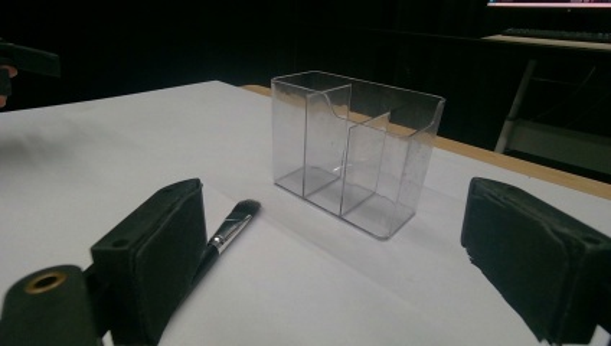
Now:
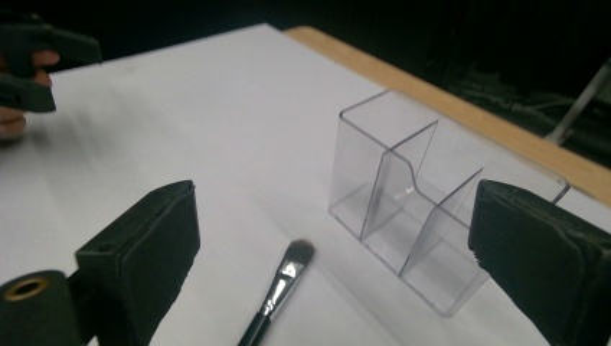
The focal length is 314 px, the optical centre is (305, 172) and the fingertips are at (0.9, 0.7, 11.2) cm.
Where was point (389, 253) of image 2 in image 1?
[330, 205]
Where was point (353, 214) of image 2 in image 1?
[296, 183]
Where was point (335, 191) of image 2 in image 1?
[276, 169]
